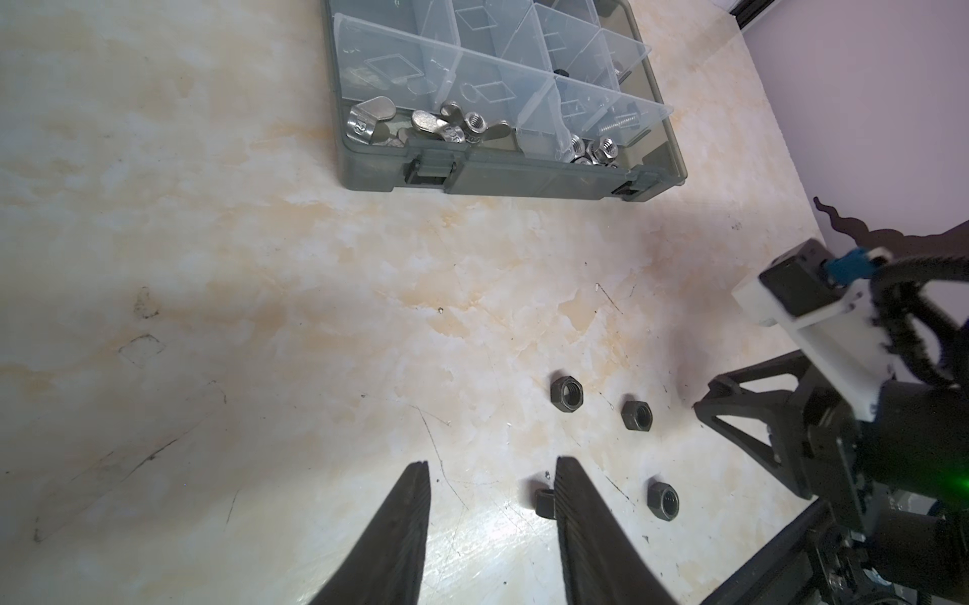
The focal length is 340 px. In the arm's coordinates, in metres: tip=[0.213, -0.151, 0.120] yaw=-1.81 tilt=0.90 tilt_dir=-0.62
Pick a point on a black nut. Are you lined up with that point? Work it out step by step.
Black nut: pixel (661, 494)
Going straight down, the gripper lands at: (399, 452)
Gap right in the image ≈ 0.193 m
Gap up in the image ≈ -0.034 m
Image right, in the arm's axes = (cos(yaw), sin(yaw)) = (cos(-1.81), sin(-1.81)) = (-0.237, -0.972)
Image up, in the arm's axes = (-sin(yaw), cos(yaw)) = (0.972, -0.237)
Move = gap right × image right + gap up × image up = 0.193 × (-0.237, -0.972) + (-0.034) × (0.972, -0.237) = (-0.079, -0.180) m
Goal = tip + move = (0.213, -0.151) + (-0.079, -0.180) = (0.134, -0.331) m
Length of the move = √((-0.079)² + (-0.180)²) = 0.197 m
Lined up (within 0.02 m)? 0.197 ≥ 0.02, so no
